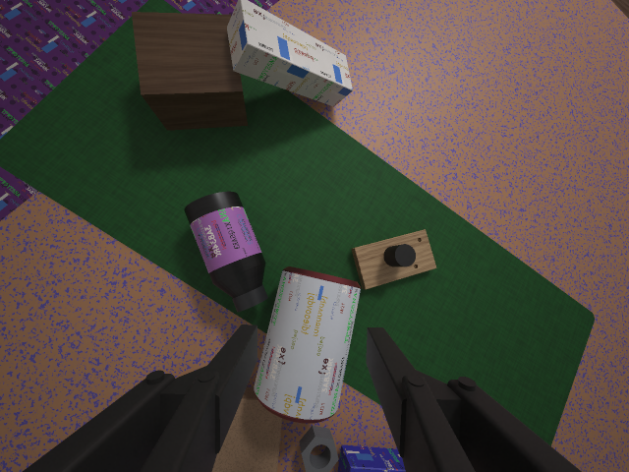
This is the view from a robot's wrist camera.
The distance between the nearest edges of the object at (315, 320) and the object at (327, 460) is 0.039m.
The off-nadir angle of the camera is 13°.
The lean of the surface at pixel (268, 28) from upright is 62°.
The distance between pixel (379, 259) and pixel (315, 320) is 0.115m.
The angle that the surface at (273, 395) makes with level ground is 38°.
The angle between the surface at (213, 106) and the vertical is 0°.
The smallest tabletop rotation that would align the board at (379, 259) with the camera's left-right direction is 15°.
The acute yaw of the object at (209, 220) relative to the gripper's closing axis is 66°.
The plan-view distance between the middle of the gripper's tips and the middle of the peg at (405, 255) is 0.125m.
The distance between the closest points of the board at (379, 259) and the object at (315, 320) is 0.022m.
